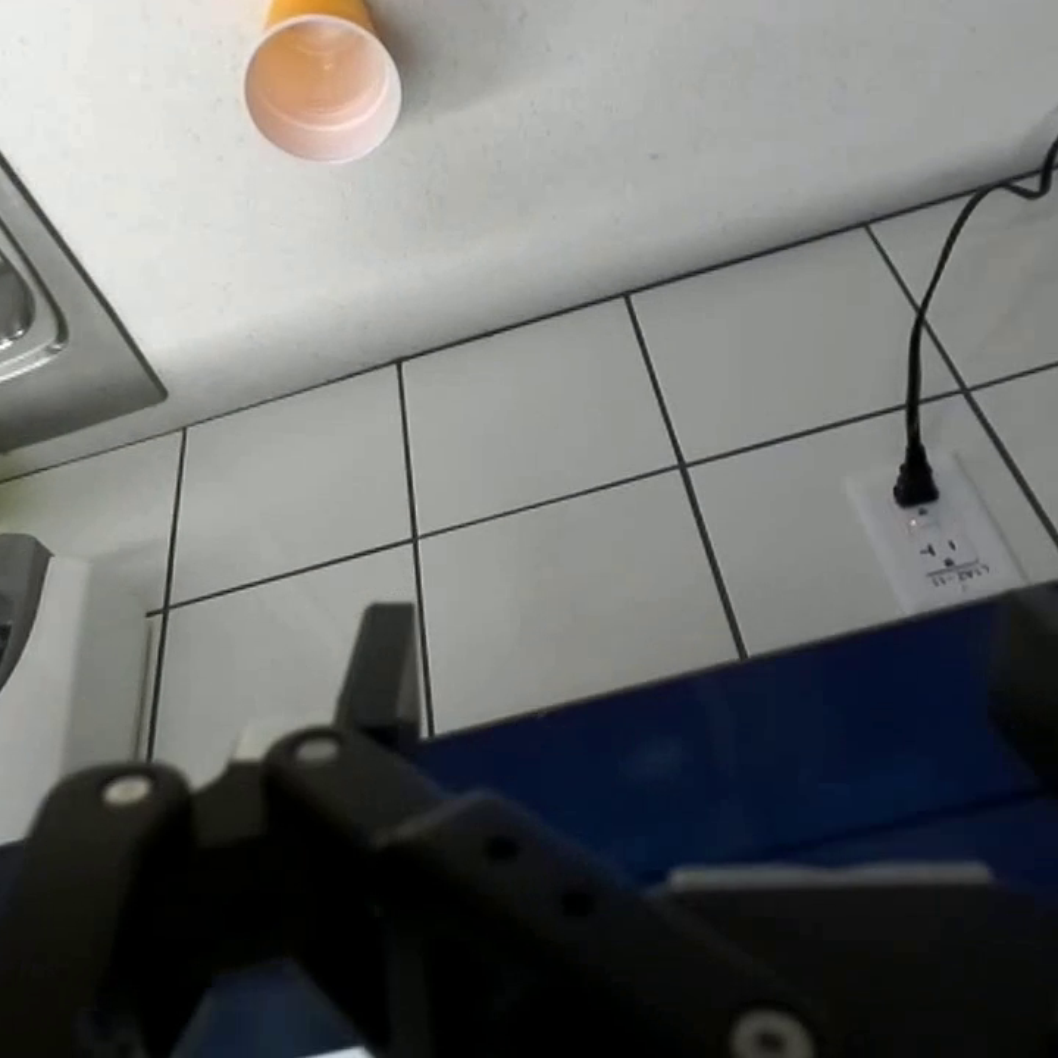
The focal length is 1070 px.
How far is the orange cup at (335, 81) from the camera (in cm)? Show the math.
Physical size ≈ 8.9 cm
Edge pixels: (246, 81), (400, 81)
Apparent size = 400 − 246 = 154 px
Depth = focal length × physical size ÷ apparent size = 1070 × 8.9 ÷ 154 = 61.8 cm
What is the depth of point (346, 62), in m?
0.641
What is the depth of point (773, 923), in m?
0.090
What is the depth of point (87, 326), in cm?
85.9
